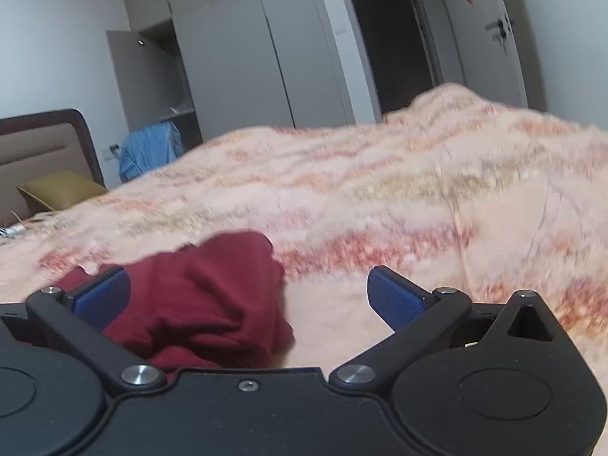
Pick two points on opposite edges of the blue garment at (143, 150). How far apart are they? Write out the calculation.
Actual span ≈ 53.8 cm
Edge pixels: (119, 161), (179, 135)
Apparent span = sqrt((179 - 119)^2 + (161 - 135)^2) = 65 px
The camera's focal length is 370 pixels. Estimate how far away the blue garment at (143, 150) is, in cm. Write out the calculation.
Depth = focal length * actual span / apparent span = 370 * 53.8 / 65 = 306.2 cm
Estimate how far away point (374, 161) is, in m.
0.76
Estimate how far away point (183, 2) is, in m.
3.05
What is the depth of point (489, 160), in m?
0.51
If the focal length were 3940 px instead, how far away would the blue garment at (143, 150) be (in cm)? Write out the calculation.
Depth = focal length * actual span / apparent span = 3940 * 53.8 / 65 = 3261.1 cm
